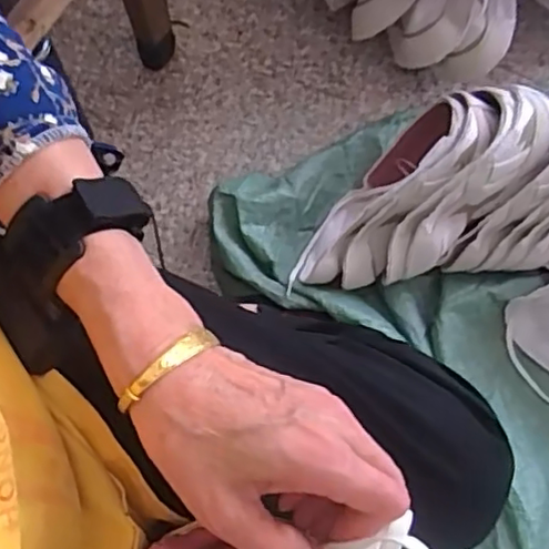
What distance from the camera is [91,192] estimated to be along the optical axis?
30.2 centimetres

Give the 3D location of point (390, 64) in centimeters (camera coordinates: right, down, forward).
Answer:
(15.2, -27.1, 98.5)

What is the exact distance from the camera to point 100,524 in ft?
1.097

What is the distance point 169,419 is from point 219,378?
0.093 feet

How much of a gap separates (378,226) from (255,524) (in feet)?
1.709

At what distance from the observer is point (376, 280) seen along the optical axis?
2.665 ft

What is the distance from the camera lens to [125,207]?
0.306 meters

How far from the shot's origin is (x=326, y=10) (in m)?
1.001

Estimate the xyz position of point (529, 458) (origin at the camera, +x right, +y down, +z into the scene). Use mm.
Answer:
(280, 206, 748)

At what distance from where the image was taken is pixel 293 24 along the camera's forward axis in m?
1.002

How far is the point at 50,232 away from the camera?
0.967ft

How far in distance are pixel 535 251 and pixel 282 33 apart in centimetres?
45.4

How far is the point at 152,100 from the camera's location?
92.5cm

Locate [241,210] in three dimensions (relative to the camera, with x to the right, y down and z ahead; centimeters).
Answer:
(-4.0, -6.8, 79.8)

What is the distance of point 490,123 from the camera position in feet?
2.503
